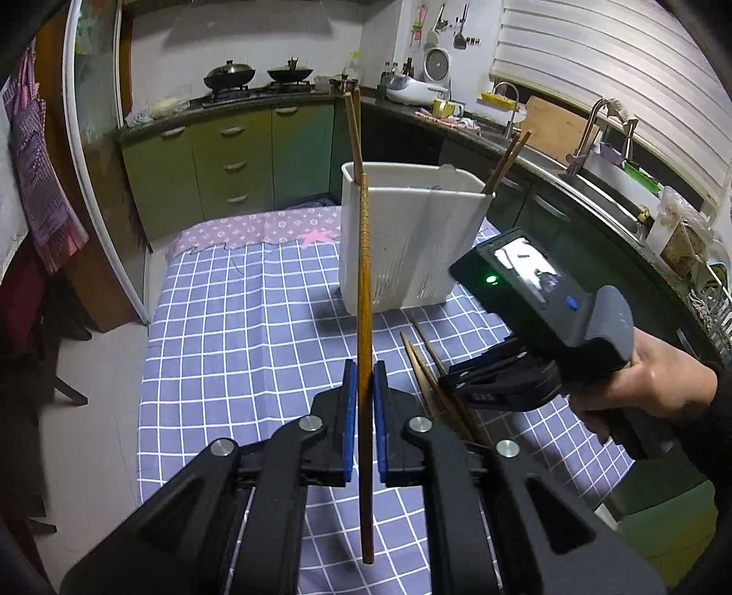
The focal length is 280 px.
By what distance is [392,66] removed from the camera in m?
1.406

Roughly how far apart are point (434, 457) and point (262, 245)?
15.41 inches

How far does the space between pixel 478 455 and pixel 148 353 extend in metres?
0.334

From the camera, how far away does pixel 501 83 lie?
3.483 feet

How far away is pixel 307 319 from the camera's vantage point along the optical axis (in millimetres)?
313

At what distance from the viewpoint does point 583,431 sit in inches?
9.21

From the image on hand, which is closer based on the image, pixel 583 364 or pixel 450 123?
pixel 583 364

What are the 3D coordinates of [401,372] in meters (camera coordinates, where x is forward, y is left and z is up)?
(0.279, -0.039, -0.073)

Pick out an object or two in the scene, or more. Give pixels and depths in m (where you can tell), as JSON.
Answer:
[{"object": "dark brown chopstick", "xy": [364, 275], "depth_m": 0.137}, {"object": "white utensil holder", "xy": [412, 238], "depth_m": 0.255}, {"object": "sink", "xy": [602, 200]}]

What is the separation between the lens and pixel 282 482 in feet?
0.182

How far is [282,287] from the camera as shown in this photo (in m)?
0.342

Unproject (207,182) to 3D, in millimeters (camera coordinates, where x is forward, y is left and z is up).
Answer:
(1346, 895, 683)

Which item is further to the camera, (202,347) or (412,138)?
(412,138)

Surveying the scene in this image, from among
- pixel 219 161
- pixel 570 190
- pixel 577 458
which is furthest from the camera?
pixel 219 161

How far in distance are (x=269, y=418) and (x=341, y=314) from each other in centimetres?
14.4

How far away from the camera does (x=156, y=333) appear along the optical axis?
0.269 meters

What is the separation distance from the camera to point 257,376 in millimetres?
257

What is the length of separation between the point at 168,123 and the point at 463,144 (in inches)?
55.37
